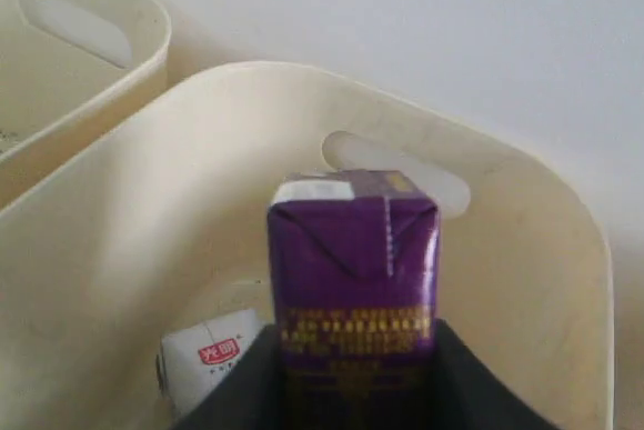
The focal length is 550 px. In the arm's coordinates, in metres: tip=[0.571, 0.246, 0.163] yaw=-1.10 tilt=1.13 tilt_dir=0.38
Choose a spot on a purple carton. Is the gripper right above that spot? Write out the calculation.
Purple carton: at (353, 295)
Going straight down, the gripper lands at: (351, 361)
Offset right in the picture ≈ -0.008 m
Offset up in the picture ≈ -0.011 m (measured parallel to the ground, though from here the point appears above the landing spot)
Picture right, in the arm's axes = (cos(yaw), sin(yaw)) = (cos(-1.10), sin(-1.10)) = (0.454, -0.891)
Picture up, in the arm's axes = (-sin(yaw), cos(yaw)) = (0.891, 0.454)
Move = offset right * picture right + offset up * picture up = -0.008 * (0.454, -0.891) + (-0.011) * (0.891, 0.454) = (-0.013, 0.002) m
New position = tip + move = (0.571, 0.246) + (-0.013, 0.002) = (0.558, 0.248) m
Distance to move = sqrt((-0.013)^2 + 0.002^2) = 0.013 m
Lined up (within 0.02 m)? 0.013 < 0.02, so yes
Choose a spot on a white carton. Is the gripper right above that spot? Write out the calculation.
White carton: at (205, 359)
Going straight down, the gripper lands at: (351, 361)
Offset right in the picture ≈ -0.041 m
Offset up in the picture ≈ 0.060 m
Picture right, in the arm's axes = (cos(yaw), sin(yaw)) = (cos(-1.10), sin(-1.10)) = (0.454, -0.891)
Picture up, in the arm's axes = (-sin(yaw), cos(yaw)) = (0.891, 0.454)
Move = offset right * picture right + offset up * picture up = -0.041 * (0.454, -0.891) + 0.060 * (0.891, 0.454) = (0.035, 0.064) m
New position = tip + move = (0.571, 0.246) + (0.035, 0.064) = (0.606, 0.310) m
Distance to move = sqrt(0.035^2 + 0.064^2) = 0.073 m
Lined up (within 0.02 m)? 0.073 >= 0.02, so no
